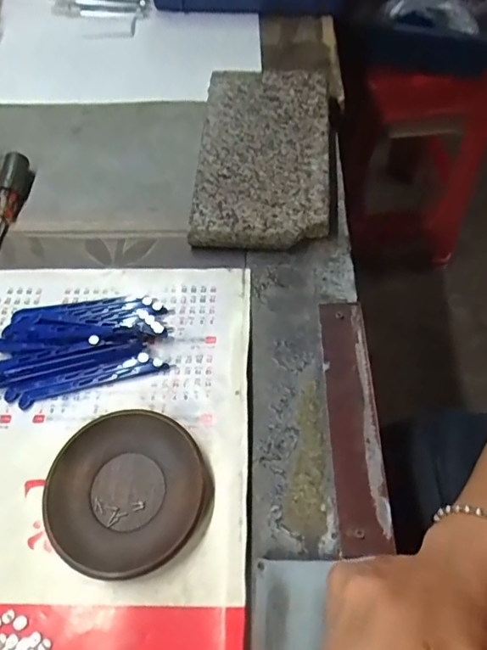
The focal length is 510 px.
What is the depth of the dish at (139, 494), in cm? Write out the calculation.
Endpoints: (42, 494), (213, 494)
Actual size: about 12.5 cm
Apparent size = 213 - 42 = 171 px
Depth = focal length * actual size / apparent size = 510 * 12.5 / 171 = 37.3 cm
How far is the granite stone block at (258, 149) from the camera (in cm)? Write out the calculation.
Endpoints: (264, 70), (262, 250)
Actual size: about 18.9 cm
Apparent size = sqrt((264 - 262)^2 + (250 - 70)^2) = 180 px
Depth = focal length * actual size / apparent size = 510 * 18.9 / 180 = 53.5 cm
